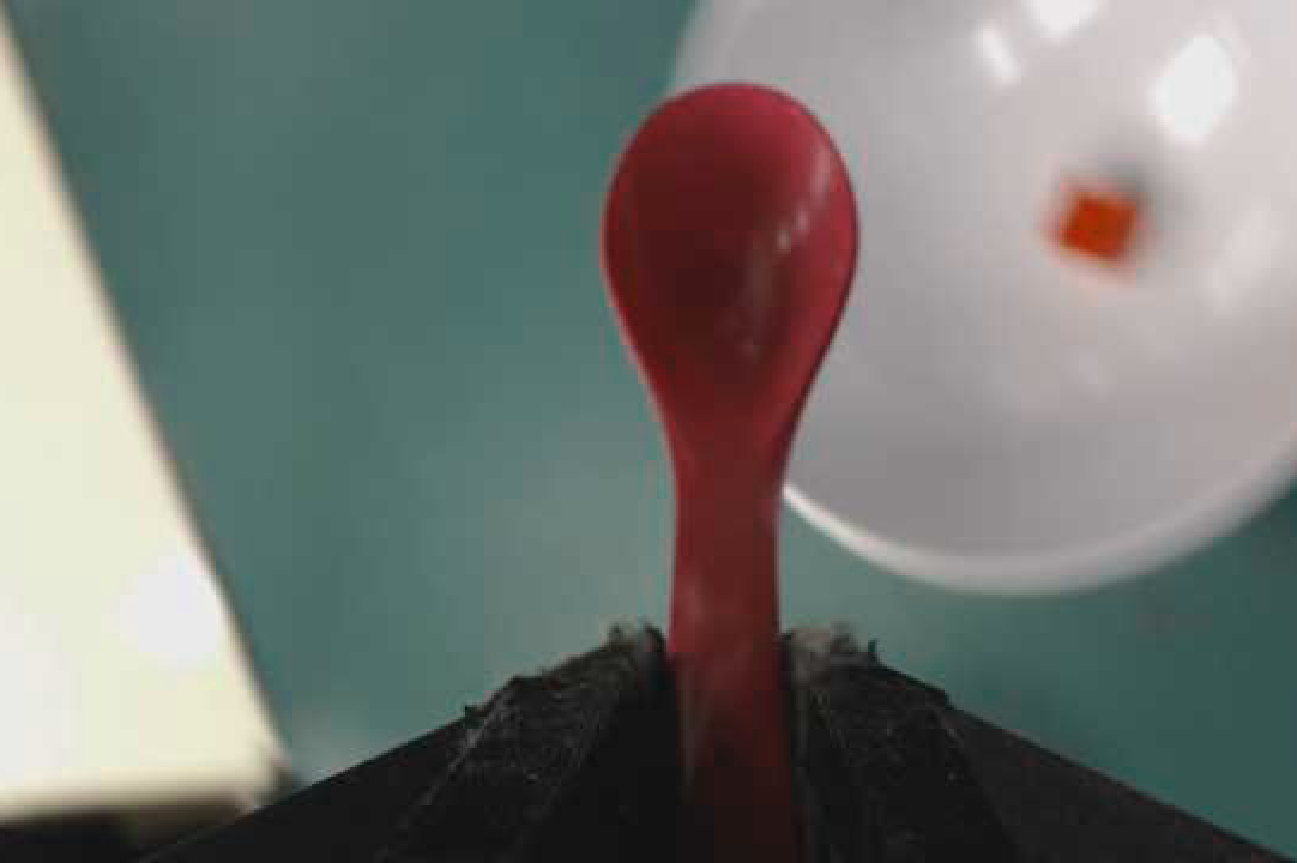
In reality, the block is 15 mm wide.
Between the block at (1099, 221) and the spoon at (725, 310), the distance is 160 mm.
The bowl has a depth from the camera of 289 mm.
